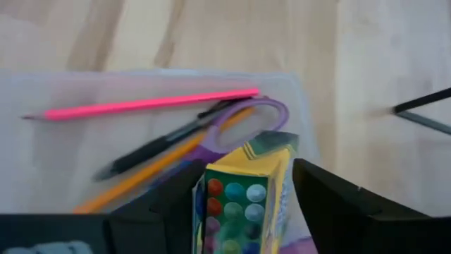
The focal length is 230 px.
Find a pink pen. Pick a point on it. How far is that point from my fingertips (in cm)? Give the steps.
Where the fingertips would meet: at (248, 167), depth ≈ 10.9 cm
Pink pen: at (141, 104), depth ≈ 17.2 cm
Ahead = object depth - fingertip depth = 17.2 - 10.9 = 6.3 cm
Right of the fingertips ≈ -7.5 cm
Down from the fingertips ≈ -3.7 cm
Total distance = √(ahead² + right² + down²) = √(6.3² + (-7.5)² + (-3.7)²) = 10.5 cm
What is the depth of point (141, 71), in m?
0.18
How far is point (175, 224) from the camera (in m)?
0.07
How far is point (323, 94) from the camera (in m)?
0.25
